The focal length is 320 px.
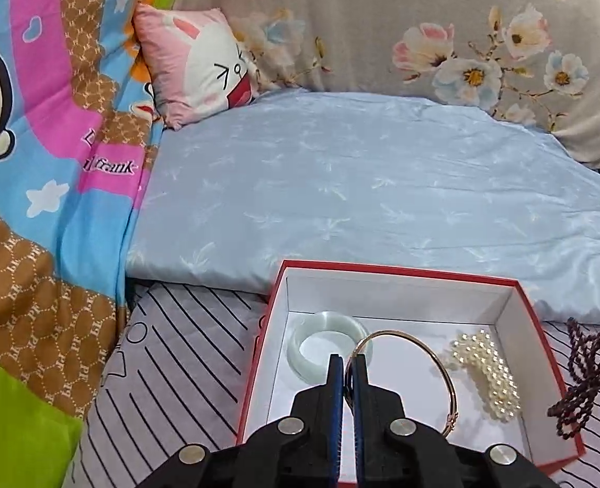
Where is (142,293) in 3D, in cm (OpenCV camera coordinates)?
(-18.5, 5.2, 34.1)

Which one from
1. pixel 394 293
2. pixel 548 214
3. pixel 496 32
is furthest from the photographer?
pixel 496 32

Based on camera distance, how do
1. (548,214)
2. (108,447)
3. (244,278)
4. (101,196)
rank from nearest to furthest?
1. (108,447)
2. (244,278)
3. (101,196)
4. (548,214)

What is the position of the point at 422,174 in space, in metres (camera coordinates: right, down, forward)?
(0.204, -0.122, 0.511)

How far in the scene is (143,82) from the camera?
2.012ft

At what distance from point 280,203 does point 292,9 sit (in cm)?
73.3

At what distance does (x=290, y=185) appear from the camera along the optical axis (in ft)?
1.487

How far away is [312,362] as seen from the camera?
249mm

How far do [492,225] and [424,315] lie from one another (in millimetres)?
200

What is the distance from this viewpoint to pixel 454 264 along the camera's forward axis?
32.4cm

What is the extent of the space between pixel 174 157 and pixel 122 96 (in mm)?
211

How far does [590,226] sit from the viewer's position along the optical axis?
0.425m

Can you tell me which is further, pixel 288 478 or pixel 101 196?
pixel 101 196

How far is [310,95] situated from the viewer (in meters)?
0.896

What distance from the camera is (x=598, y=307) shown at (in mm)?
266

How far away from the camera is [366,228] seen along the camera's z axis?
14.74 inches

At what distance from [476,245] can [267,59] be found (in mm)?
865

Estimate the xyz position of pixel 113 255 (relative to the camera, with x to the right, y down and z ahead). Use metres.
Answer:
(-0.215, 0.008, 0.325)

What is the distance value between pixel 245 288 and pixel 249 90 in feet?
2.603

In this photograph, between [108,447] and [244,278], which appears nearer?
[108,447]

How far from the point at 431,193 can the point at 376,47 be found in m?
0.629

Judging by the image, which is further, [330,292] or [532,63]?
[532,63]

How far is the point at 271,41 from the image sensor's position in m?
0.851
